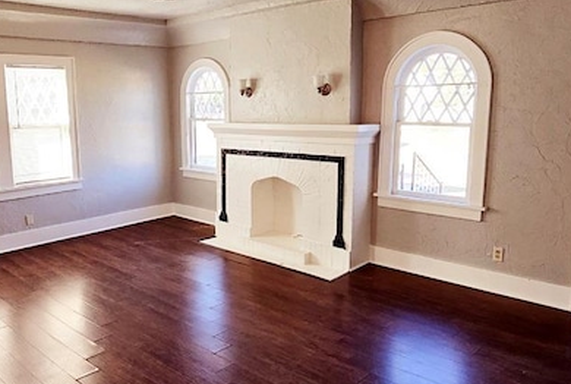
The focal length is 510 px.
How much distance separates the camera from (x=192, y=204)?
6.78 metres

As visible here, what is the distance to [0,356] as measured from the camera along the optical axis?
2.99 metres

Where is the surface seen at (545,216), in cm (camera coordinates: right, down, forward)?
(192, 19, 414)

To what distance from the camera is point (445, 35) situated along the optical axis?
173 inches

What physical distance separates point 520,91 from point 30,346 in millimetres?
3971

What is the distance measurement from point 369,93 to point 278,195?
1485mm

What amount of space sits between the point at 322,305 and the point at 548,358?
147cm

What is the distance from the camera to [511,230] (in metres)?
4.30

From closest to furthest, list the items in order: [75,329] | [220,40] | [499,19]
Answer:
[75,329] → [499,19] → [220,40]

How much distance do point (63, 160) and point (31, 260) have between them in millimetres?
1329

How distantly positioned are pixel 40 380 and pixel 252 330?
1407 mm

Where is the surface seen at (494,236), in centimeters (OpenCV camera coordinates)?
(165, 36, 438)

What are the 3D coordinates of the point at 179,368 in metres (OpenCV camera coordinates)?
(-0.64, 1.06, 2.98)

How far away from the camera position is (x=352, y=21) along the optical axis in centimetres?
468

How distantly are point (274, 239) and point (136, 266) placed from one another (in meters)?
1.46

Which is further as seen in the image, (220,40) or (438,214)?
(220,40)

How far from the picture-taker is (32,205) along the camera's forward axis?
540 centimetres

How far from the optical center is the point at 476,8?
168 inches

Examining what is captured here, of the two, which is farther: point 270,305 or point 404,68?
point 404,68

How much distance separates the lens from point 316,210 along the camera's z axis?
496 cm

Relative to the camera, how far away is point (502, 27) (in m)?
4.17

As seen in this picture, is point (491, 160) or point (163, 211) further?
point (163, 211)

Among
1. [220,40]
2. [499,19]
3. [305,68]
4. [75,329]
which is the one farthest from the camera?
[220,40]
